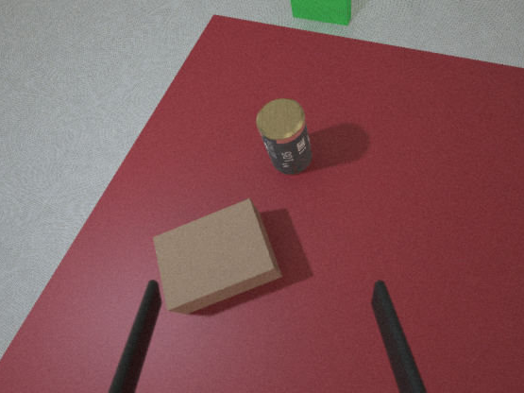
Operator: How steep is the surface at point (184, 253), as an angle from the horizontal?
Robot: Roughly 0 deg.
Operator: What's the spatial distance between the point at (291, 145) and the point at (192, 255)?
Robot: Roughly 20.1 cm.
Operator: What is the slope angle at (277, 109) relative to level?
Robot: Roughly 0 deg.
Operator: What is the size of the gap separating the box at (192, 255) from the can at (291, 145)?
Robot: Roughly 7.2 cm.
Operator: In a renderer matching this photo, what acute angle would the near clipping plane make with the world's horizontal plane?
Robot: Roughly 24 deg.
